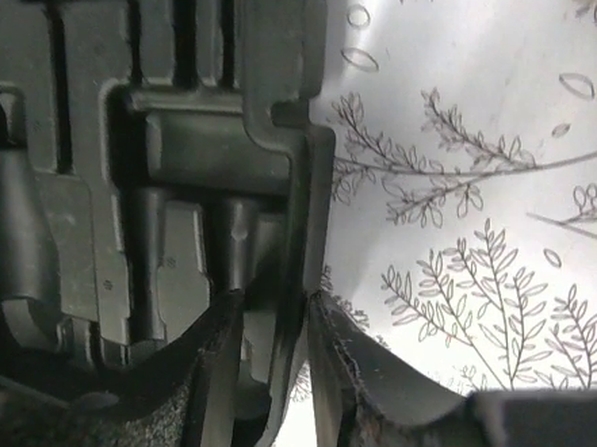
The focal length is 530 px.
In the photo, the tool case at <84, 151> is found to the left of the gripper.
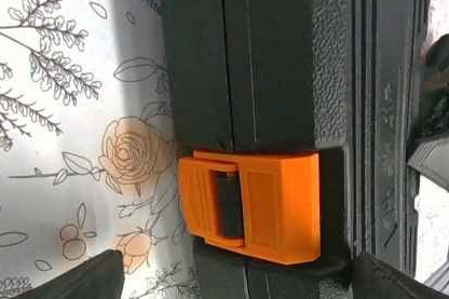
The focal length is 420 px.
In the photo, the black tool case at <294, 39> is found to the right of the gripper.
